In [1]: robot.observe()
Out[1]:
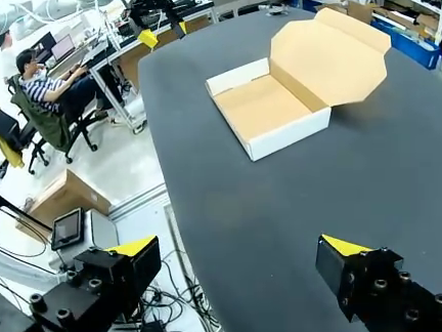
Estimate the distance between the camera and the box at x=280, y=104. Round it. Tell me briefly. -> About 0.37 m.
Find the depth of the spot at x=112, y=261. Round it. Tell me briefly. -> Close to 0.07 m.
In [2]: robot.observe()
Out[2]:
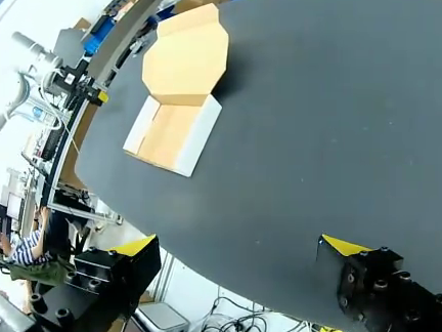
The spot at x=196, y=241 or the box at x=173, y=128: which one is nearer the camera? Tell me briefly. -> The spot at x=196, y=241 sits closer.
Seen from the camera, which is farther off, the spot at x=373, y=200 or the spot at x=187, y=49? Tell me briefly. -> It would be the spot at x=187, y=49.
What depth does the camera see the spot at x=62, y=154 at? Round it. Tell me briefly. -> Roughly 1.17 m.
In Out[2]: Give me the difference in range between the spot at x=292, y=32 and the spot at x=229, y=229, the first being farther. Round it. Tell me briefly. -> I'd say 0.07 m.
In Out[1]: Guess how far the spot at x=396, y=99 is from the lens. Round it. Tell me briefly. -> It's 0.31 m away.
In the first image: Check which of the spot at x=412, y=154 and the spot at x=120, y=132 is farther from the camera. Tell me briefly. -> The spot at x=120, y=132 lies farther out.
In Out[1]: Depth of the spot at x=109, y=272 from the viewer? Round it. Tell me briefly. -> Estimated at 0.07 m.
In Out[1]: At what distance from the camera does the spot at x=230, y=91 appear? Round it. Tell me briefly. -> It's 0.43 m away.
